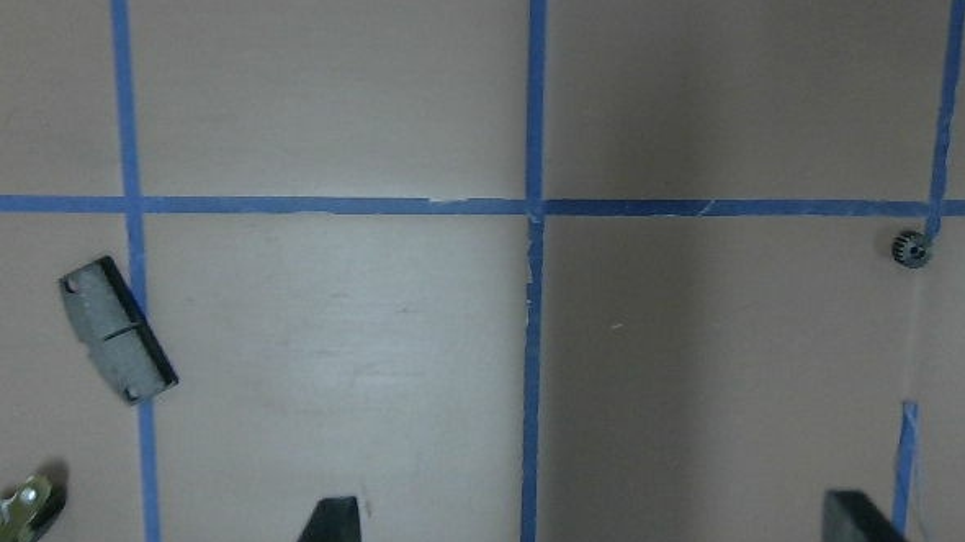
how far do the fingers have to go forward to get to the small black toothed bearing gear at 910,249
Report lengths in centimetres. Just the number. 30.3
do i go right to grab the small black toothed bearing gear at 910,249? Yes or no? Yes
